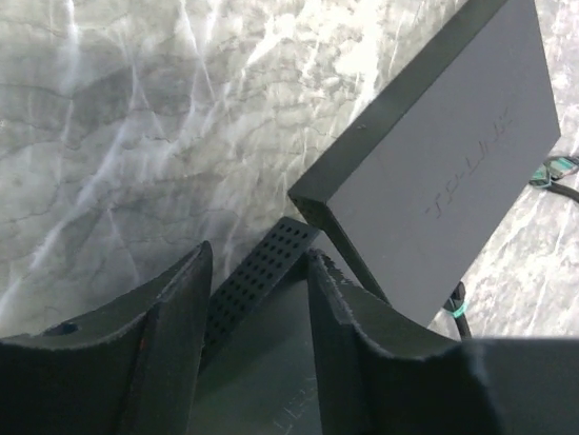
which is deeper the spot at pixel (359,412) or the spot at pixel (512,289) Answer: the spot at pixel (512,289)
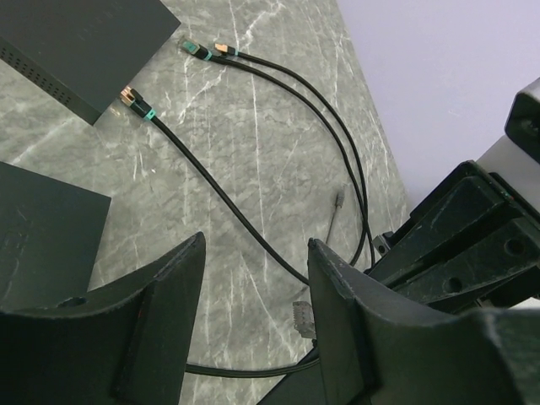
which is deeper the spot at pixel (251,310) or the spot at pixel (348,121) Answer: the spot at pixel (348,121)
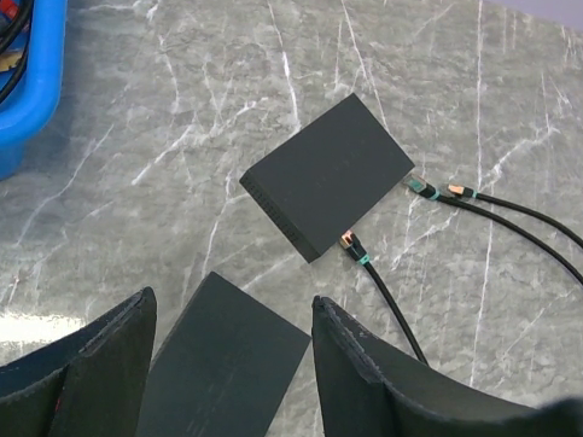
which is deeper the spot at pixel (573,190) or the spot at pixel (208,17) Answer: the spot at pixel (573,190)
